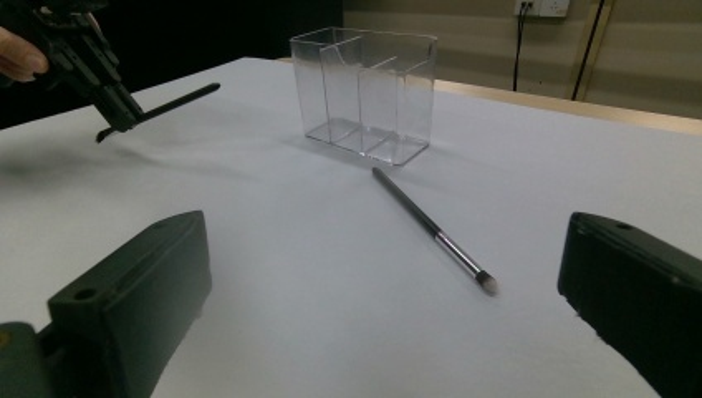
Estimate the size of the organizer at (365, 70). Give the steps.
Actual size ≈ 13.4 cm
Opposite edges: (298, 91), (433, 101)
Size in pixels = √((433 − 298)² + (101 − 91)²) = 135 px
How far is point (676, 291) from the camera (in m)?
0.06
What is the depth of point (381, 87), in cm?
29.3
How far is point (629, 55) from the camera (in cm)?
117.1
